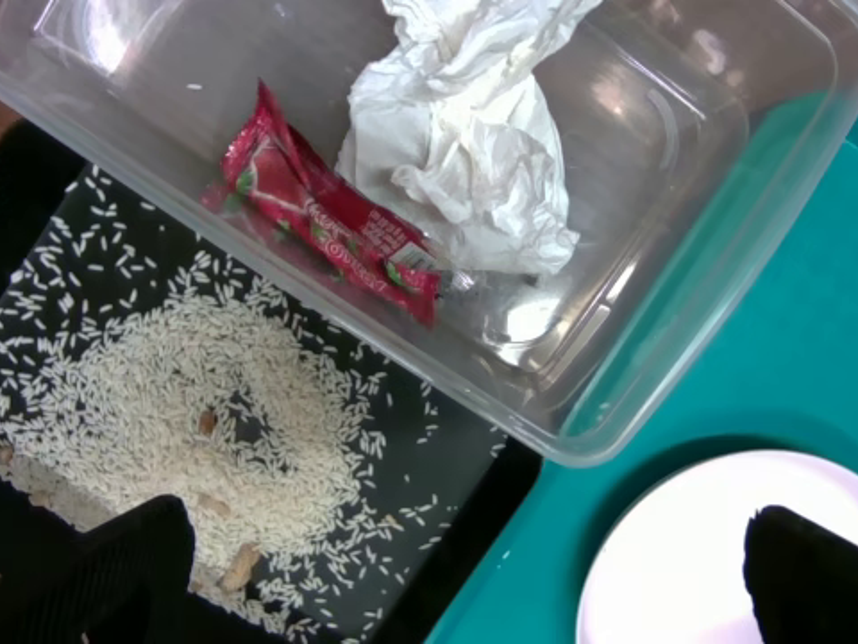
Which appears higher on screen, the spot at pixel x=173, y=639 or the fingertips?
the fingertips
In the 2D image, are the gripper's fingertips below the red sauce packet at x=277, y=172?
yes
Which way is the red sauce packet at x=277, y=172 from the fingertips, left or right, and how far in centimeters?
left: 8.4 cm
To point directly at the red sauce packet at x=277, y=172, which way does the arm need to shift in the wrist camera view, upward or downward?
up
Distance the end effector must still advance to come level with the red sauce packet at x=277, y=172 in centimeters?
18.3 cm
